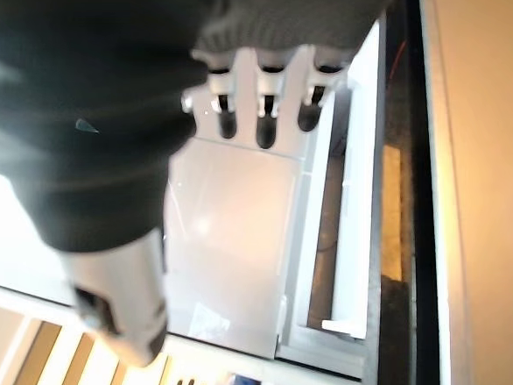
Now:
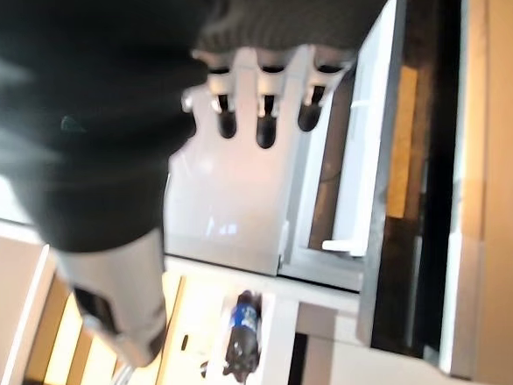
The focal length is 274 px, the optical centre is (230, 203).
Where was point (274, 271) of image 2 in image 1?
[272, 353]
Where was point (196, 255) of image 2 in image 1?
[189, 332]
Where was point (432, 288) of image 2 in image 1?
out of view
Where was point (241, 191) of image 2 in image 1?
[238, 263]
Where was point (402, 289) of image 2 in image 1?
out of view
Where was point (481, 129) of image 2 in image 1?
[458, 230]
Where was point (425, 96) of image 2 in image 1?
[404, 196]
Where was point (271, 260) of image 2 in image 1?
[269, 340]
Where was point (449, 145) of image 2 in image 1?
[431, 241]
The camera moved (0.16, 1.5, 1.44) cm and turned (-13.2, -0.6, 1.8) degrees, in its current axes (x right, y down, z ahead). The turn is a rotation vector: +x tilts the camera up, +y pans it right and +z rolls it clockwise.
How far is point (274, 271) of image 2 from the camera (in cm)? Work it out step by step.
In image 1: (272, 353)
Lens distortion: small
Without the rotation = (272, 353) rotated by (13.2, 0.6, -1.8) degrees = (274, 278)
Disparity in y = 278 - 271 = 7 px, too small to triangulate
Depth by eye ≈ 51.1 cm
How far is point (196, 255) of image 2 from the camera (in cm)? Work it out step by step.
In image 1: (189, 332)
Lens distortion: small
Without the rotation = (189, 332) rotated by (13.2, 0.6, -1.8) degrees = (198, 262)
Disparity in y = 262 - 255 = 7 px, too small to triangulate
Depth by eye ≈ 51.9 cm
